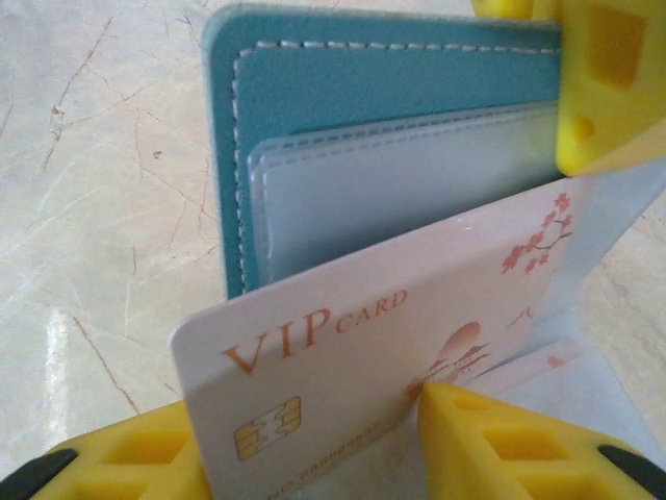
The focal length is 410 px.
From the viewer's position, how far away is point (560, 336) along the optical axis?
0.125m

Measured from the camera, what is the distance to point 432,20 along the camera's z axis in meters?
0.052

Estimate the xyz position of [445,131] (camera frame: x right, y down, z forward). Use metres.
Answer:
(0.018, -0.018, 0.062)

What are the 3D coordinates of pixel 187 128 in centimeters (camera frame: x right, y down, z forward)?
(-4.9, -4.3, 14.3)

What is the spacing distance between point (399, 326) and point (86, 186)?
0.108 m

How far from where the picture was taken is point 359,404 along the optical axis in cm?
8.2

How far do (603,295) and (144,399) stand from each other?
0.149 metres

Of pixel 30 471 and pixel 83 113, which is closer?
pixel 30 471

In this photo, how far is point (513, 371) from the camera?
113mm

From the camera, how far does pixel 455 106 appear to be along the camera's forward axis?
0.060 metres

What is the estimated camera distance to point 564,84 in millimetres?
64

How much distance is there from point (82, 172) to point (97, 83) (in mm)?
40

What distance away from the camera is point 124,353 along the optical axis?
10.5cm

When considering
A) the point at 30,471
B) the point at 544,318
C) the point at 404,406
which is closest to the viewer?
the point at 30,471

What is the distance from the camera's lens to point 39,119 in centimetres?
13.4

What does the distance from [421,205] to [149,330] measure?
80 mm

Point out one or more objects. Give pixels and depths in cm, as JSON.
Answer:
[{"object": "white credit card", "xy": [343, 365], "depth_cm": 6.8}]
